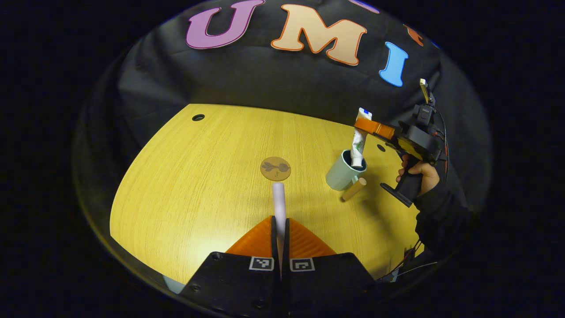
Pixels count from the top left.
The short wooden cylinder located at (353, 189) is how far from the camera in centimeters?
About 27.6 cm.
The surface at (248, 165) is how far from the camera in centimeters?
About 38.0 cm.
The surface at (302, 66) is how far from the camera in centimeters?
About 41.7 cm.
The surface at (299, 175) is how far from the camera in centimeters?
About 37.9 cm.
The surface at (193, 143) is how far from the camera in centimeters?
About 39.2 cm.
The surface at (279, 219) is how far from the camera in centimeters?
About 13.6 cm.
